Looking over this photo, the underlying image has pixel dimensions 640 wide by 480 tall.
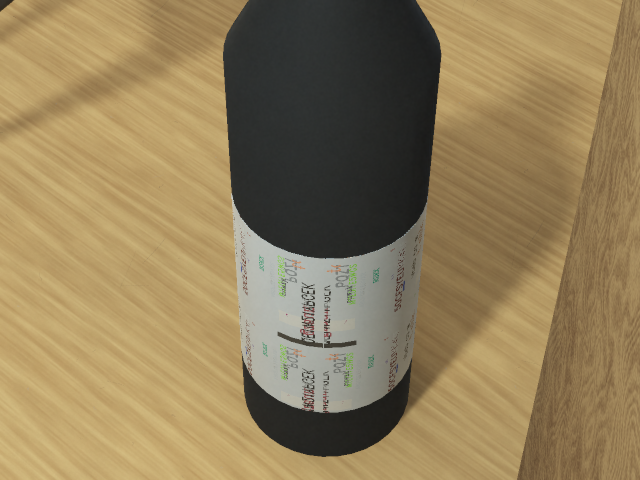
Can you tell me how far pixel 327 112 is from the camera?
0.50 metres

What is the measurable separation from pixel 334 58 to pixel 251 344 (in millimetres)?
191

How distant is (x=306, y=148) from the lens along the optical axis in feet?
1.69

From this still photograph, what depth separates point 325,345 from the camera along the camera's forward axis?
0.61 m

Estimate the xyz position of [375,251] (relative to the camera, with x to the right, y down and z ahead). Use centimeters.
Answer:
(2.4, 0.5, 56.7)

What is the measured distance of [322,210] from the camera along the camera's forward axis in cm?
54.1

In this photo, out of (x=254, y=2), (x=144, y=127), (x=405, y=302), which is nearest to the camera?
(x=254, y=2)

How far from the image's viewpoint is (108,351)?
723 millimetres

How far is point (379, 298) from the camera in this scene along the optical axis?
1.946 ft

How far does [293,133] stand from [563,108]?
0.38 metres

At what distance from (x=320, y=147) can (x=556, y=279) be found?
28.5 centimetres

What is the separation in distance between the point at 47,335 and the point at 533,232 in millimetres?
287

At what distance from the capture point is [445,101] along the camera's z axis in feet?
2.82

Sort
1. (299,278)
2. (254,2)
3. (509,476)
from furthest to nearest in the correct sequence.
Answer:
(509,476) → (299,278) → (254,2)

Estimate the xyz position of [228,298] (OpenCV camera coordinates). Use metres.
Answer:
(-0.052, 0.033, 0.748)

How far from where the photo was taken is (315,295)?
0.58m

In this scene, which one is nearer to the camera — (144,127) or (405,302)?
(405,302)

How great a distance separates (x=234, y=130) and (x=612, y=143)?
0.605 ft

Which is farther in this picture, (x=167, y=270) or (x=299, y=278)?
(x=167, y=270)

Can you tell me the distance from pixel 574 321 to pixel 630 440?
4.99 inches

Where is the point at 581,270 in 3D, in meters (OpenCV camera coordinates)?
(0.089, 0.010, 0.454)

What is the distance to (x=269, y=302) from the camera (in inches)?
23.64

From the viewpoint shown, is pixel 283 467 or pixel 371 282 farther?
pixel 283 467
